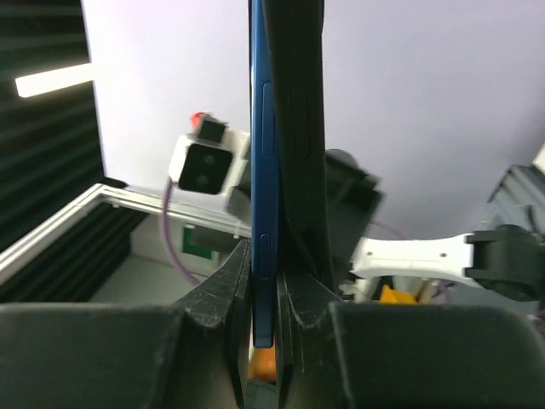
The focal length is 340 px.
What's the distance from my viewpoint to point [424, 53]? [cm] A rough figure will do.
59 centimeters
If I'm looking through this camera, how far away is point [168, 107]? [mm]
732 millimeters
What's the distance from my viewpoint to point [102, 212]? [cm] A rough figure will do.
295 centimeters
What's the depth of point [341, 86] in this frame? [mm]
645 millimeters
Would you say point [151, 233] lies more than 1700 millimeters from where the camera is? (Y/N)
Y
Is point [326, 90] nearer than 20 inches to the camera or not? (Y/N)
N
